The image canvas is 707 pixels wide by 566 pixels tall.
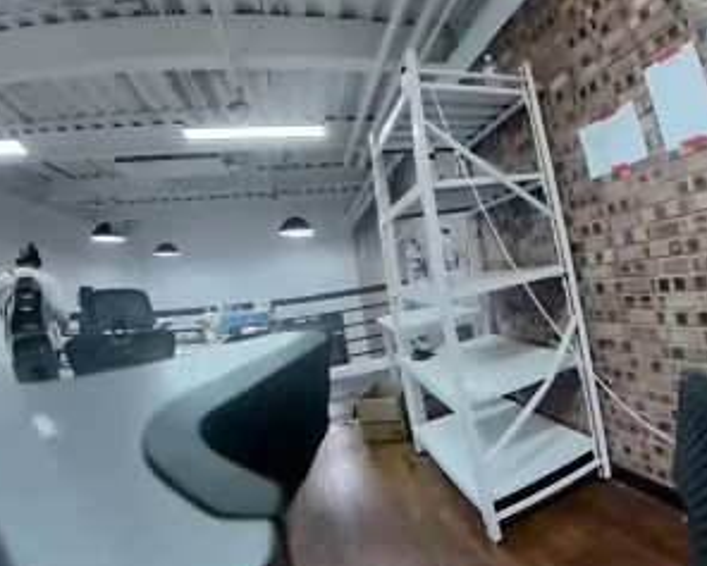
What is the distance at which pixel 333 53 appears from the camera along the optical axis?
2221mm

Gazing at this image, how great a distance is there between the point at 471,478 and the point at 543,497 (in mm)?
303

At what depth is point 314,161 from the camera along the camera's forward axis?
5.038 metres

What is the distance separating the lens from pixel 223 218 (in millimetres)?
5743

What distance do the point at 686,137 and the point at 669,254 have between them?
1.261ft

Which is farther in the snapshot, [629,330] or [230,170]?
[230,170]

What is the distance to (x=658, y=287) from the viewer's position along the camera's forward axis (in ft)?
3.009

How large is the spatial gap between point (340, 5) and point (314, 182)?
3360mm

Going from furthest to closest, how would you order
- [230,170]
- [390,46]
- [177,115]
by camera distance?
1. [230,170]
2. [177,115]
3. [390,46]

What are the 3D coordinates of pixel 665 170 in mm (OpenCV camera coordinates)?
(918, -292, 771)

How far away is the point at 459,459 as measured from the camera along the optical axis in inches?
66.04

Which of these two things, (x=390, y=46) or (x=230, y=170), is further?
(x=230, y=170)

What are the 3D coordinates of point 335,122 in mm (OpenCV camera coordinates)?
(-297, -1840, 4130)

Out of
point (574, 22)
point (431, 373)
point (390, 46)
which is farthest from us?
point (390, 46)

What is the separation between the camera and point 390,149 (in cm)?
205.7

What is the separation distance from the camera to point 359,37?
223.2 cm

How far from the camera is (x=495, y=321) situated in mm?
2178

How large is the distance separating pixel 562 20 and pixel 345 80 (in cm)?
246.9

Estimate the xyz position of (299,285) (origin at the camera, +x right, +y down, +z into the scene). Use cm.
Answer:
(-81.7, 4.4, 593.7)

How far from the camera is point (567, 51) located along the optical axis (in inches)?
41.39

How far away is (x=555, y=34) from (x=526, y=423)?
1928 millimetres

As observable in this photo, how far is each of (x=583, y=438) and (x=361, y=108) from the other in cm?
290.0

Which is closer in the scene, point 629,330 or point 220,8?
point 629,330
